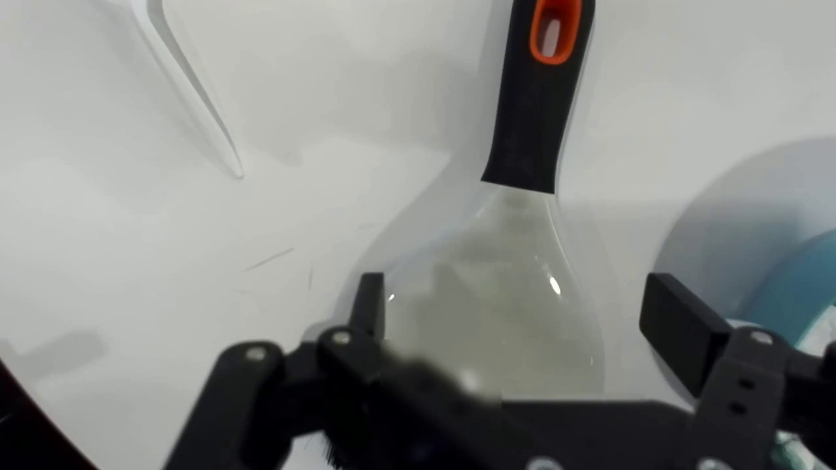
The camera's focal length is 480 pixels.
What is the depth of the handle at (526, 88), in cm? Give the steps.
True size: about 3.5 cm
Endpoints: (501, 84), (573, 97)
Size in pixels = sqrt((573 - 501)^2 + (97 - 84)^2) = 73 px
Depth = focal length * true size / size in pixels = 480 * 3.5 / 73 = 23.0 cm
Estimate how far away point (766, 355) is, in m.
0.108
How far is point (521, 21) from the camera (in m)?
0.221
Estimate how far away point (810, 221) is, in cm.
26.1
